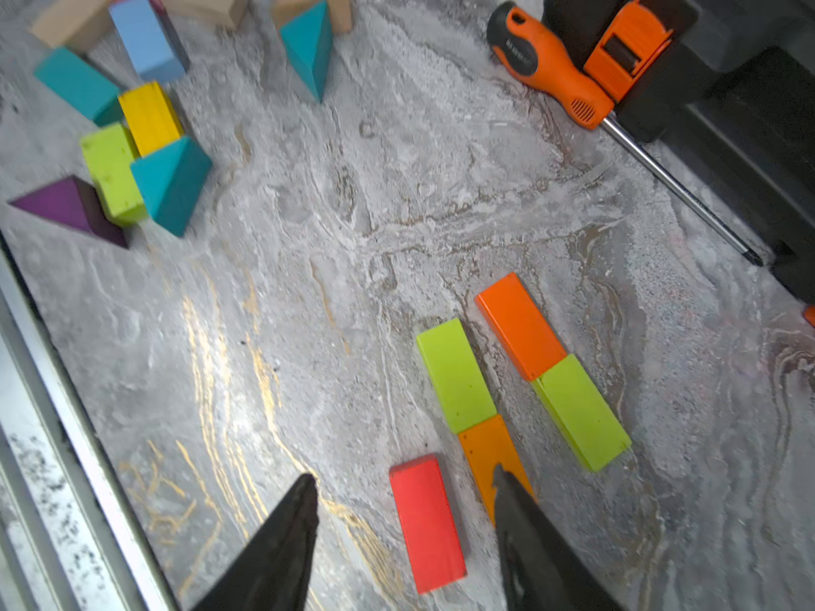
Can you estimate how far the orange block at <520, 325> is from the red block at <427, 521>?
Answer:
12.1 cm
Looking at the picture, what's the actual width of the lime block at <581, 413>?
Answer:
3.3 cm
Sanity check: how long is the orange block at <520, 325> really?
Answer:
6.0 cm
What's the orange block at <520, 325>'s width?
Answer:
3.1 cm
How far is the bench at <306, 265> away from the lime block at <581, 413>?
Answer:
19.7 cm
